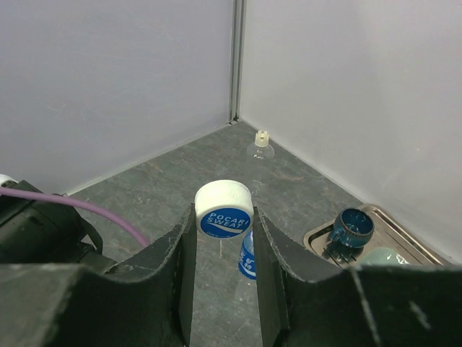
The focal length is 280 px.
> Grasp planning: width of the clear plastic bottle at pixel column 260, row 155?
2.7 in
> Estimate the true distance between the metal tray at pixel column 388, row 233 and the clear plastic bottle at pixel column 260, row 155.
14.8 in
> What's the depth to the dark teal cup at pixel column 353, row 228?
26.2 in
